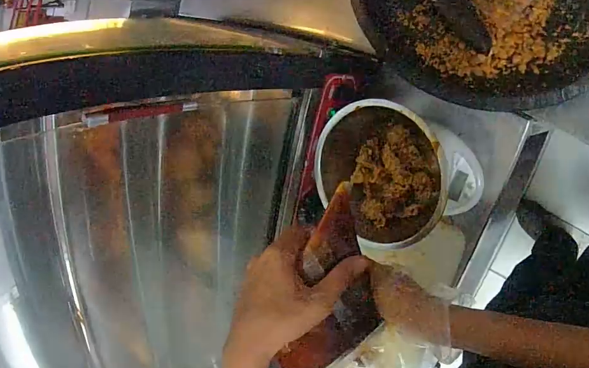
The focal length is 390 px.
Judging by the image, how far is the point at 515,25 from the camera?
13.87 inches

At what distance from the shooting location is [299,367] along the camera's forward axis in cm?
34.3

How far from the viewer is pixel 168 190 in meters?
0.435

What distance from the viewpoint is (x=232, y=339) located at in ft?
1.072

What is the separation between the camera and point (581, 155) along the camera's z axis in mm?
1077

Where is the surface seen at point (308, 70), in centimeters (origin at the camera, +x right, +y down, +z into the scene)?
(1.2, -13.0, 44.0)

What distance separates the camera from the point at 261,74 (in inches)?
16.52

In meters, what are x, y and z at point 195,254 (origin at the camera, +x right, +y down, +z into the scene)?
(-0.125, 0.083, 0.477)

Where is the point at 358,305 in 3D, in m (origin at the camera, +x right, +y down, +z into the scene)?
(0.057, 0.112, 0.347)

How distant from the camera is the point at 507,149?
1096 mm

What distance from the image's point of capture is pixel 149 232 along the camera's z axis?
1.428 feet

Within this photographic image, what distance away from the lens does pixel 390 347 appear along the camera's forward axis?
58.5 cm
